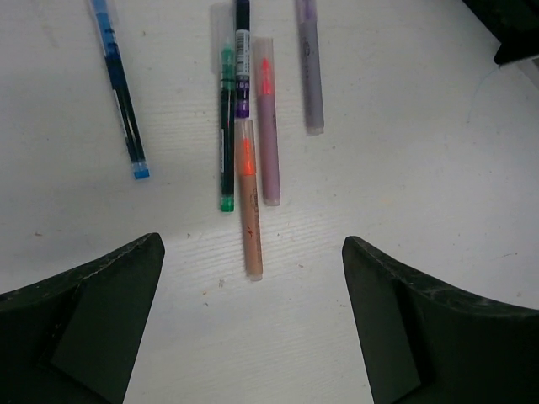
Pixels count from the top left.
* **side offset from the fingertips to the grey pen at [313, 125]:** right 43 mm
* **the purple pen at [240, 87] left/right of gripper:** left
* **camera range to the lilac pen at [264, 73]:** 237 mm
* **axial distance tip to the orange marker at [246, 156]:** 96 mm
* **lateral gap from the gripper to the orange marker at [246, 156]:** left 7 mm
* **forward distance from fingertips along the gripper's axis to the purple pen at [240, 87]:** 126 mm
